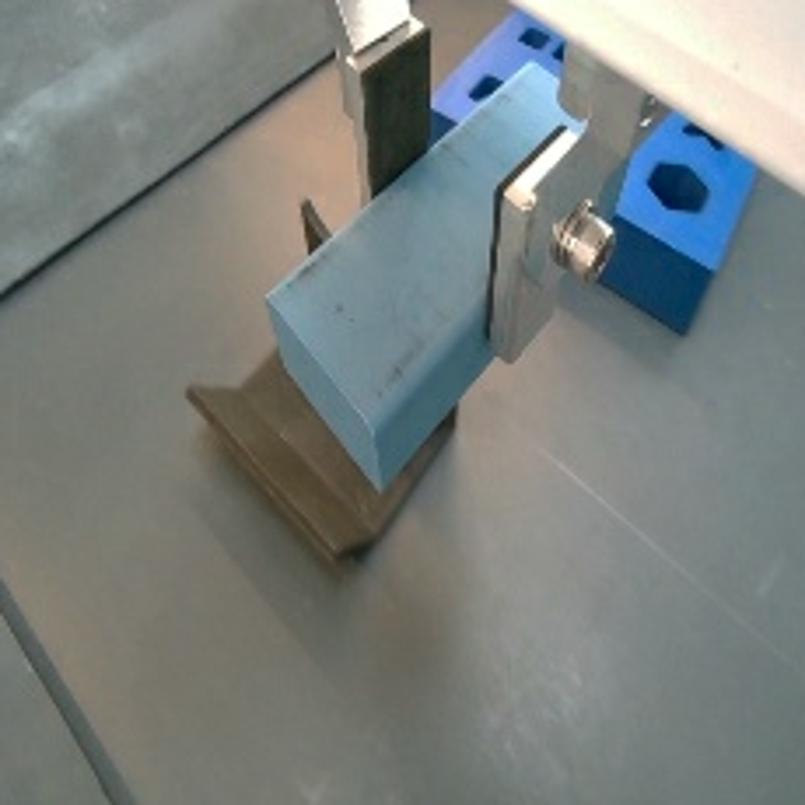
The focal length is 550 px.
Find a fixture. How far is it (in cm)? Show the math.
Location: (299, 477)
Endpoints: (214, 386), (398, 508)
Size in pixels = √((398 - 214)² + (508 - 386)²) = 221 px
Physical size ≈ 12.6 cm
Distance from the camera = focal length · physical size / size in pixels = 550 · 12.6 / 221 = 31.4 cm
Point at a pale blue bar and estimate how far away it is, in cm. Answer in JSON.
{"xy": [397, 320], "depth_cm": 12.6}
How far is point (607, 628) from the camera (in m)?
0.29
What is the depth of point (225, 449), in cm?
33.8
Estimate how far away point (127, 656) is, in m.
0.28
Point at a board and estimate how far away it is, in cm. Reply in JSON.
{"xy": [677, 225], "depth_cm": 36.5}
